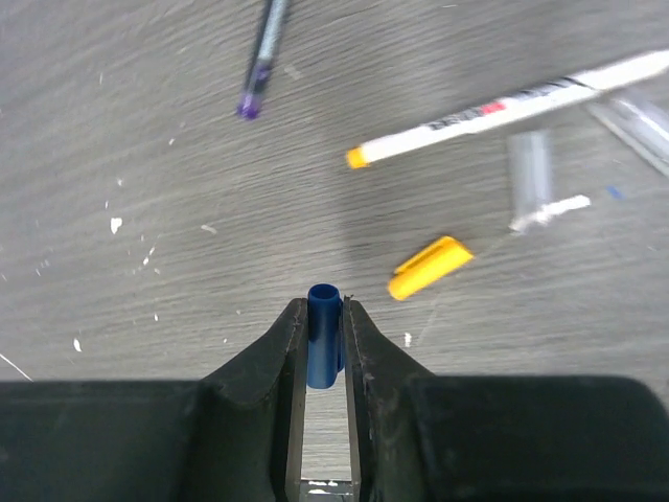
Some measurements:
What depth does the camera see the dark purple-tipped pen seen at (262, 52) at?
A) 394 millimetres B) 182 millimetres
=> B
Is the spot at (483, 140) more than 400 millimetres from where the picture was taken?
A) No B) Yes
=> A
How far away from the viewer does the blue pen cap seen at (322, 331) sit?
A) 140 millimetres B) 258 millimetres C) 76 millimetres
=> A
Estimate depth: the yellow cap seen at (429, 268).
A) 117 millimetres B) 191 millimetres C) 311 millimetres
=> B
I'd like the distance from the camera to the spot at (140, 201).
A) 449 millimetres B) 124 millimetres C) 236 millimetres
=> C
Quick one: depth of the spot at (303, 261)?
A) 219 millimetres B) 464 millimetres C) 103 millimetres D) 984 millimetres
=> A
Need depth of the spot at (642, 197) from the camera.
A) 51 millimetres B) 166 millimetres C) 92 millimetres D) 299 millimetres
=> B
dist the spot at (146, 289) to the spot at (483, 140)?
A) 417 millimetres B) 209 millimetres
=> B
